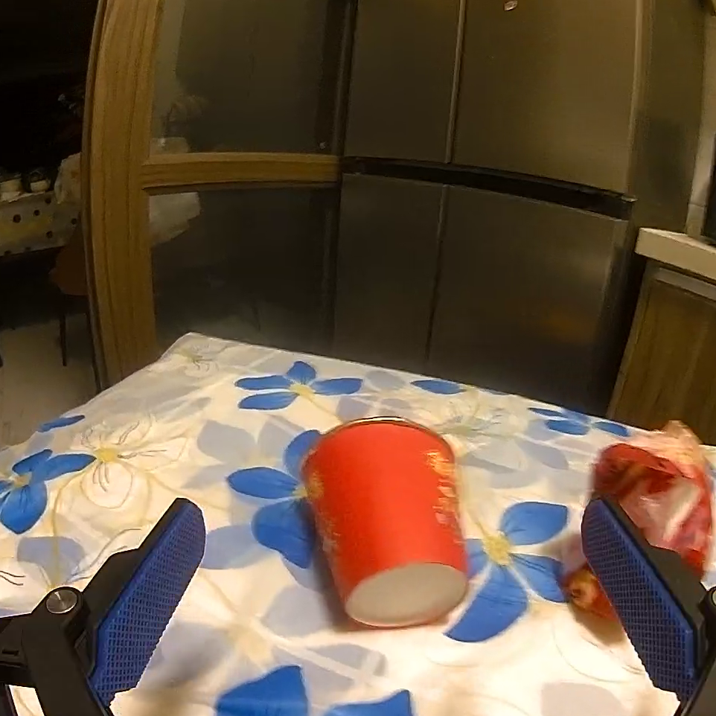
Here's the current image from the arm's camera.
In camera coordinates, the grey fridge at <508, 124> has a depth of 0.720m.
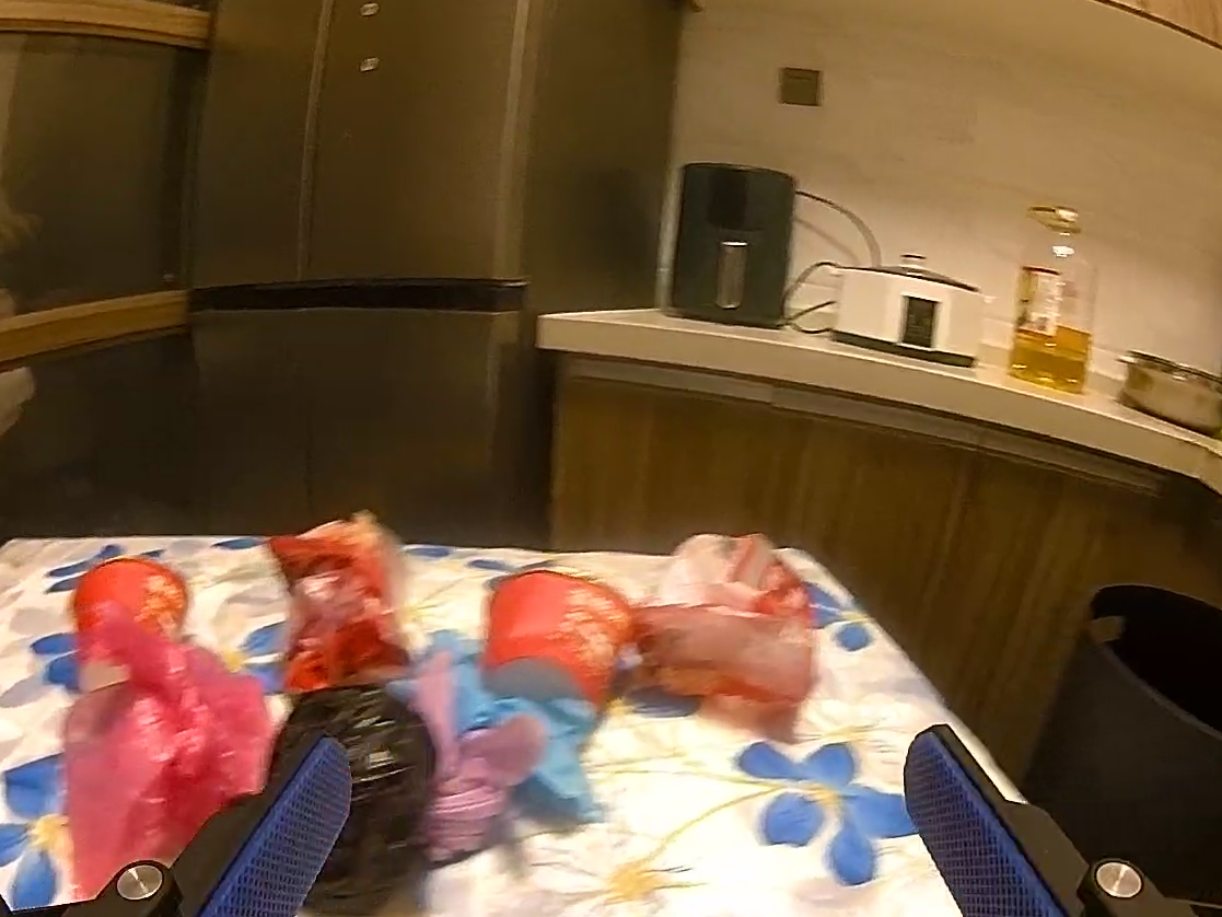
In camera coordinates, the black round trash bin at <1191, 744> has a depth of 0.236m.
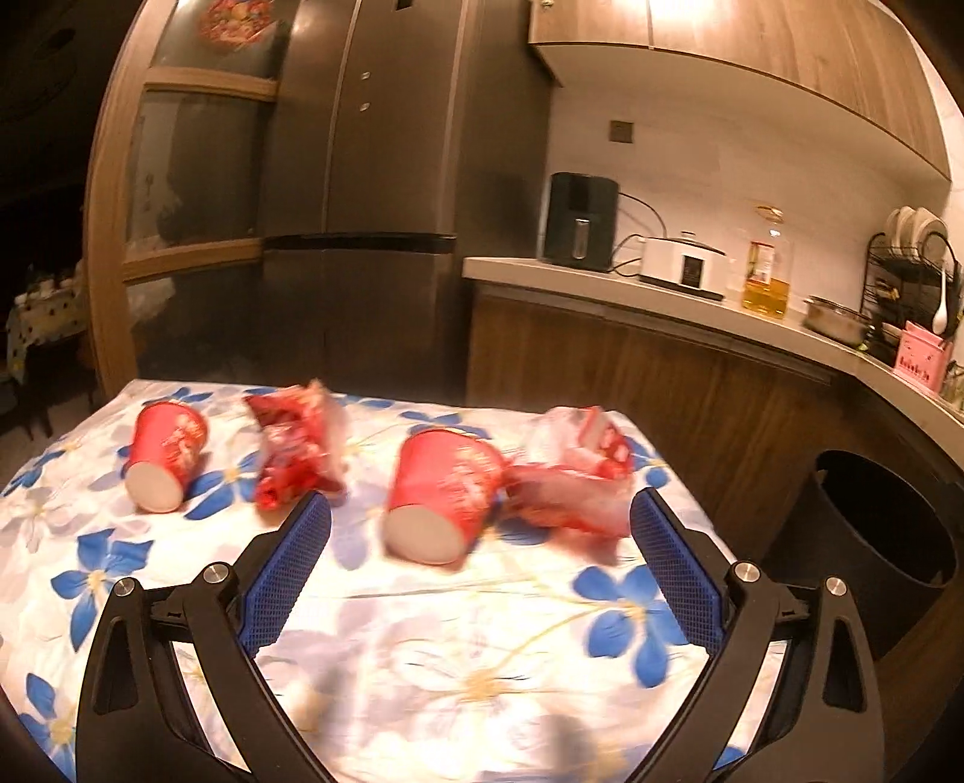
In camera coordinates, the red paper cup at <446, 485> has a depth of 0.217m.
